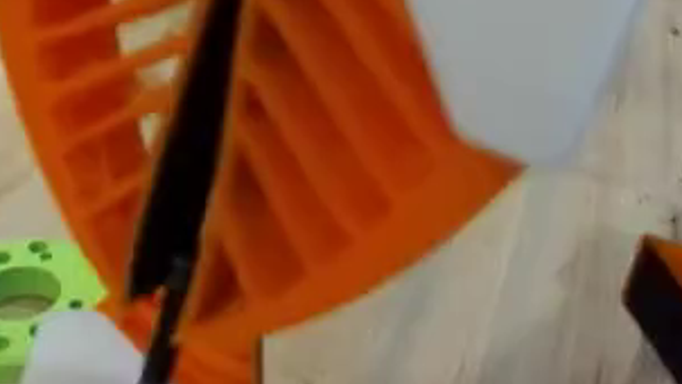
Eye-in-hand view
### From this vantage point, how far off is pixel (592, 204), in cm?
53.2cm.

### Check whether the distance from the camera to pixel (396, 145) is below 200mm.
Yep.

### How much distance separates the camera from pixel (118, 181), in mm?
136mm.

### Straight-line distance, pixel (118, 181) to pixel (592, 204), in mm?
441mm.

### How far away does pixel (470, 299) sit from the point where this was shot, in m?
0.440m.

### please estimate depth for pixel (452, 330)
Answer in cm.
41.8cm.

